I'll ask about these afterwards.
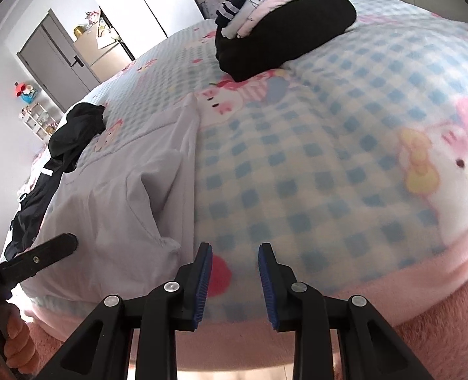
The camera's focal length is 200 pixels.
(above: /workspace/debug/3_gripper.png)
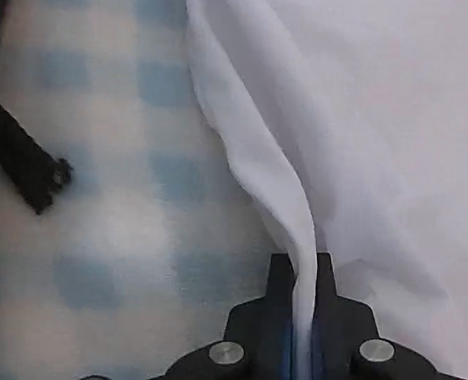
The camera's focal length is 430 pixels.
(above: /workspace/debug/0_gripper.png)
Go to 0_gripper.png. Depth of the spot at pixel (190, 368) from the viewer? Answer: 2.8 inches
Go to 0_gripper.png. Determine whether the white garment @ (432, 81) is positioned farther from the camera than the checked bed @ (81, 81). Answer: yep
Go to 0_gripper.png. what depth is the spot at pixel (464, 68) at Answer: 5.7 inches
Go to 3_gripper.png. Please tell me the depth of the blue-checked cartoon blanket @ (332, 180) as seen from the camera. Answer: 5.4 inches
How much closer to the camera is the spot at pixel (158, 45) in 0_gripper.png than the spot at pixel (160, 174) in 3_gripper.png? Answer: 2.9 inches
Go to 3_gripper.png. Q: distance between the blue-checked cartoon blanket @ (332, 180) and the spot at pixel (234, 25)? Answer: 13.0 inches
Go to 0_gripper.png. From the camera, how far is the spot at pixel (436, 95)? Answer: 5.3 inches
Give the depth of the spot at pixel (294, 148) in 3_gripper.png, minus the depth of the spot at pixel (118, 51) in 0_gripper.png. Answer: 2.8 inches
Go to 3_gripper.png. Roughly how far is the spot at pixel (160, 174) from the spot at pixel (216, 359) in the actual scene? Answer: 6.2 inches
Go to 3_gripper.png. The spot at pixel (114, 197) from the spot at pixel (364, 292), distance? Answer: 7.7 inches
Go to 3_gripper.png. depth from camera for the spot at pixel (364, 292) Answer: 3.6 inches
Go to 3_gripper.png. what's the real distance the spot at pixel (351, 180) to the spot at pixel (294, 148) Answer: 2.1 inches
